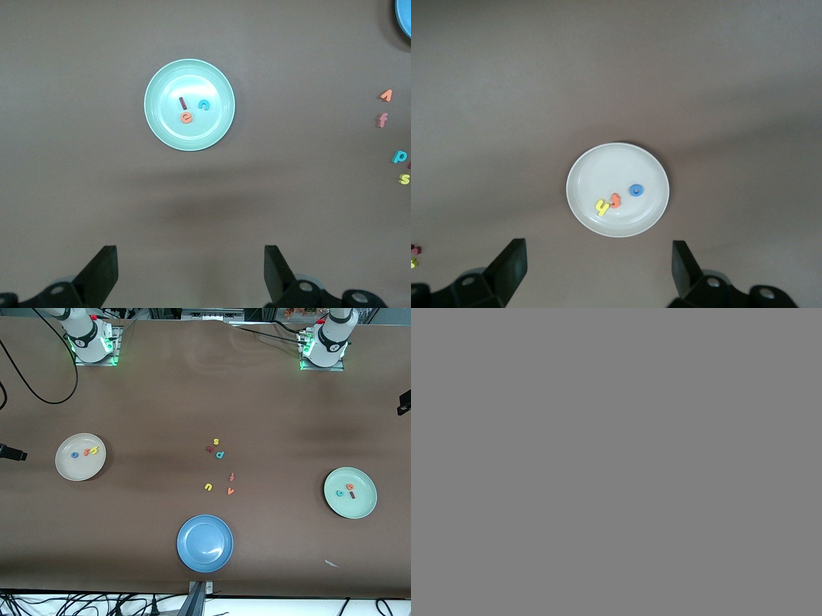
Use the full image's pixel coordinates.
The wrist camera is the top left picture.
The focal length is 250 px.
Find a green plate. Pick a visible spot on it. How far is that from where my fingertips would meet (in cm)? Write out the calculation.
Where the fingertips would meet: pixel (191, 250), depth ≈ 16.4 cm
Green plate: pixel (189, 138), depth ≈ 56.8 cm
Ahead = object depth - fingertip depth = 56.8 - 16.4 = 40.4 cm
Right of the fingertips ≈ -3.2 cm
Down from the fingertips ≈ -10.4 cm
Total distance = √(ahead² + right² + down²) = √(40.4² + (-3.2)² + (-10.4)²) = 41.8 cm
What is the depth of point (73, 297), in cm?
9.9
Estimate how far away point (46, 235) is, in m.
0.612
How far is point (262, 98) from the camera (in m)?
0.564
